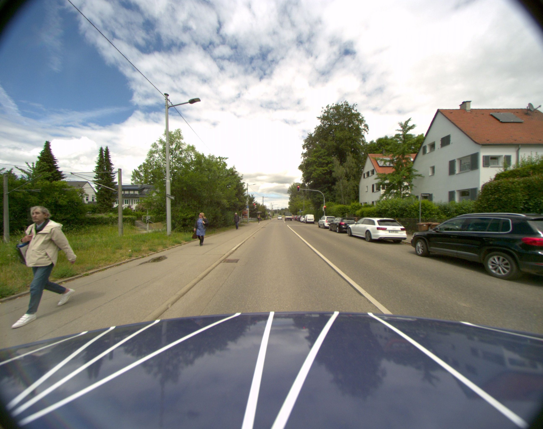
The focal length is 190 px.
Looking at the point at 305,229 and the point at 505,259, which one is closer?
the point at 505,259

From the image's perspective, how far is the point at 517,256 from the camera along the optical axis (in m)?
4.44

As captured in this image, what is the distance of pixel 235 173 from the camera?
25.8 m

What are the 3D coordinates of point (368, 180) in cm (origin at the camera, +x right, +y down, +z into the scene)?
(1678, -635, 3347)

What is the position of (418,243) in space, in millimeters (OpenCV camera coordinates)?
(5880, 1076, 7678)

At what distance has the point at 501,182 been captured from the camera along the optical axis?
7.96 metres

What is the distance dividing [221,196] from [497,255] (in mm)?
18291

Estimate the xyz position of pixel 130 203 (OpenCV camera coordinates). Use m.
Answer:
(-41.20, -3.78, 55.41)

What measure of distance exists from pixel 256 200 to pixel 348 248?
1606 inches

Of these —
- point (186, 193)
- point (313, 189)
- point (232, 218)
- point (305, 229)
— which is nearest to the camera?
point (186, 193)

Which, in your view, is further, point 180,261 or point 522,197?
point 522,197

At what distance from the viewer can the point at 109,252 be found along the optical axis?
721cm

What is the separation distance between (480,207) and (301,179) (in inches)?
1902

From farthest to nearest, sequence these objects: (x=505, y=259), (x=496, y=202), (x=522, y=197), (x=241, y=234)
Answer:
(x=241, y=234)
(x=496, y=202)
(x=522, y=197)
(x=505, y=259)

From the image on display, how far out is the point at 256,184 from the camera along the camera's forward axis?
45209 millimetres

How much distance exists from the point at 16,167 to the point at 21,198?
149 inches

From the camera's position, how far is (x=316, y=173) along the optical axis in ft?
122

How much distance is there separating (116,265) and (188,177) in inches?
391

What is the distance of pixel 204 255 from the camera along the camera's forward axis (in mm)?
7914

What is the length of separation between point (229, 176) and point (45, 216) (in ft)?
70.0

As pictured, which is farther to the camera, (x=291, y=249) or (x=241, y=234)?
(x=241, y=234)

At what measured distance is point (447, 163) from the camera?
18.0 meters

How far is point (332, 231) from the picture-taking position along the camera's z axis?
64.7ft
